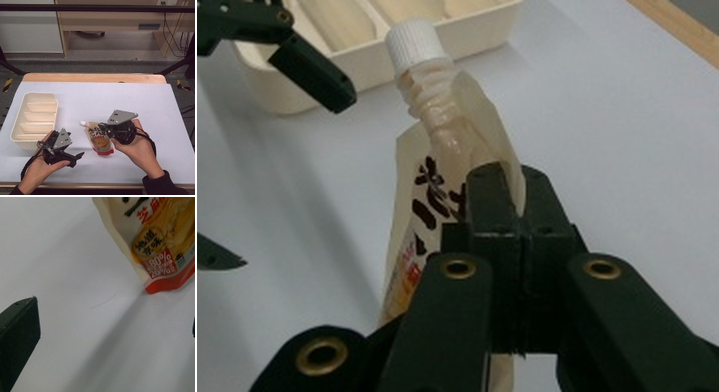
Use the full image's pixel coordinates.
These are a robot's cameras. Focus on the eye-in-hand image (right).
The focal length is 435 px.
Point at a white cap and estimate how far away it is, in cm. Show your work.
Pixel: (415, 40)
Endpoints: (389, 52), (437, 36)
Span in the image = sqrt((437 - 389)**2 + (52 - 36)**2) = 51 px
Actual span ~ 1.6 cm
Distance from the camera = focal length * actual span / span in the image = 435 * 1.6 / 51 = 13.6 cm
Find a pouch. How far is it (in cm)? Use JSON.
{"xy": [443, 201], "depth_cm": 12.1}
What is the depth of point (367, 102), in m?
0.316
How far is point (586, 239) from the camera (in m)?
0.266
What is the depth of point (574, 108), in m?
0.339
